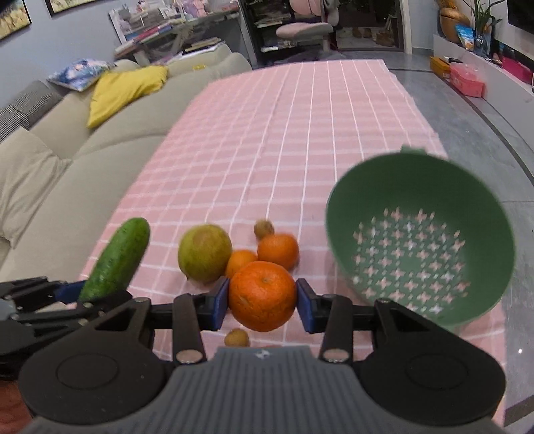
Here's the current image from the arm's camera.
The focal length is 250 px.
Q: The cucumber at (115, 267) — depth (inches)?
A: I'd estimate 7.0in.
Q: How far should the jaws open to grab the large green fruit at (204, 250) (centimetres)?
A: Looks like 5.7cm.
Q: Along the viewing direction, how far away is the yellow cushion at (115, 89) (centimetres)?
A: Around 99.5cm.
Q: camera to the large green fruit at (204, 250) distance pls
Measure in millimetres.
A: Around 259mm.
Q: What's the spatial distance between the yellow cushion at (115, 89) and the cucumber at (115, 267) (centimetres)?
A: Around 127.7cm.
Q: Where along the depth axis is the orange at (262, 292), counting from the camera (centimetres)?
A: The depth is 12.3cm.
